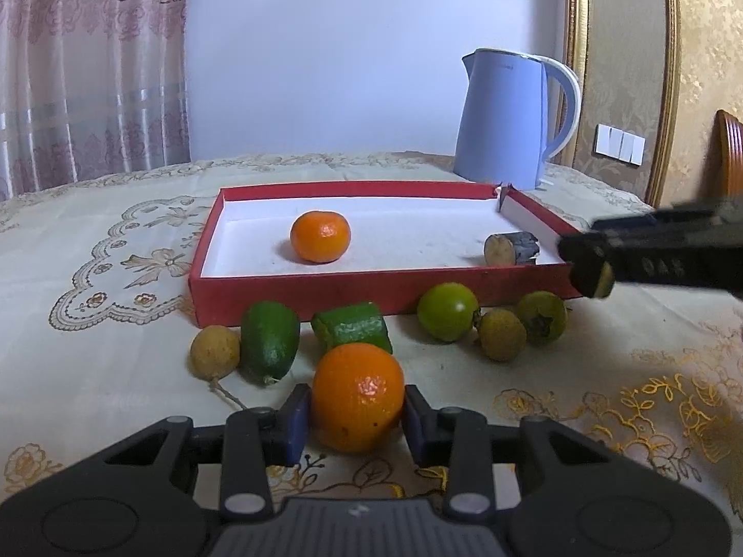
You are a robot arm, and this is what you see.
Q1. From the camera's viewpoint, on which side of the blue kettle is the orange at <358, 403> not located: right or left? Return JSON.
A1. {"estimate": "right"}

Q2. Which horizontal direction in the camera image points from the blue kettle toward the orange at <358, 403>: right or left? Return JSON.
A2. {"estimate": "left"}

